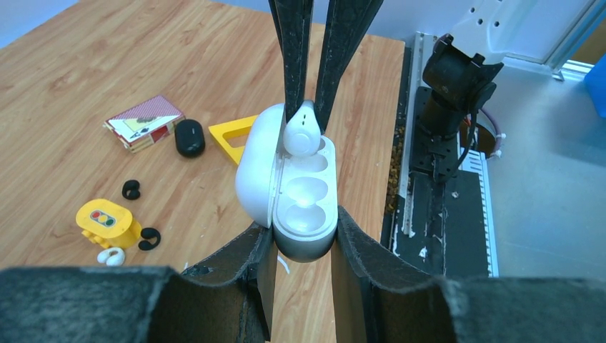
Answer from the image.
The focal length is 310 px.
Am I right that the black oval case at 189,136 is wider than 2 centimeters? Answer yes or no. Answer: yes
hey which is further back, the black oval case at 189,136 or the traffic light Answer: black oval case
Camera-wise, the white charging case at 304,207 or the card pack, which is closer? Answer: white charging case
